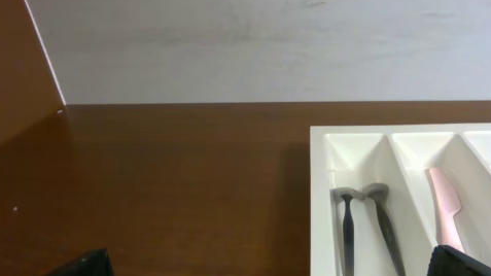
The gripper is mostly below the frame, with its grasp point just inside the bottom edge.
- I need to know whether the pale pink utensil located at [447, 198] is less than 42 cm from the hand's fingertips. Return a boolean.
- true
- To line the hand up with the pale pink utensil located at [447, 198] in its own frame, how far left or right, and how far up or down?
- 18.6 cm to the right, 13.3 cm down
